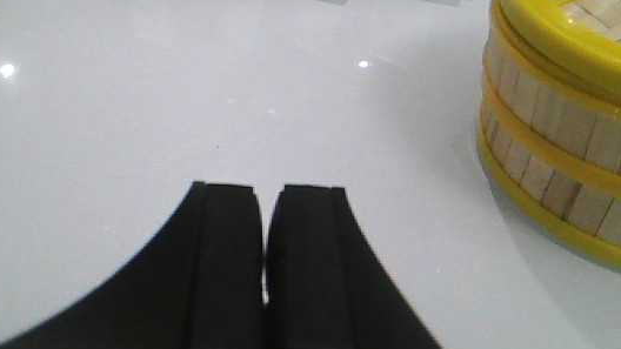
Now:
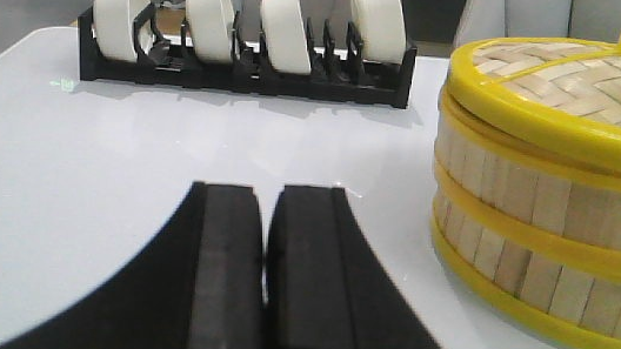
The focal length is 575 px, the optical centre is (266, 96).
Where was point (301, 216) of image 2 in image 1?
on the gripper
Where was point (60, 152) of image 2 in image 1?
[97, 71]
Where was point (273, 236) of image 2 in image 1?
on the gripper
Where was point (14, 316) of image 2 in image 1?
[77, 264]
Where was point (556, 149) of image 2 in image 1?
[619, 92]
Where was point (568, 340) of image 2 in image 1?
[613, 261]
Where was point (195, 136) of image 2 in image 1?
[230, 39]
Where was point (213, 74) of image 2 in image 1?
out of view
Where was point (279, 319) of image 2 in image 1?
on the gripper
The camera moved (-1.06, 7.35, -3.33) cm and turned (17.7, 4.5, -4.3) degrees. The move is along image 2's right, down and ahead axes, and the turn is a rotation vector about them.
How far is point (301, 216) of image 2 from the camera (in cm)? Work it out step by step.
Match in image 1: it moves with the camera, so can't triangulate
Depth ≈ 10.5 cm
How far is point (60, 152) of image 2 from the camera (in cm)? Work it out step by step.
Match in image 1: (97, 71)
Lens distortion: small
Corrected for the turn = (97, 71) rotated by (-17.7, -4.5, 4.3) degrees = (36, 239)
Shift in y = 239 - 152 = 87 px
Pixels from centre = 239 - 96 = 143 px
Depth = (focal length * move down - pixels from centre * move ahead) / shift = (575 * 7.35 - 143 * (-3.33)) / 87 = (4226.25 - (-476.19)) / 87 = 4702.44 / 87 = 54.1 cm
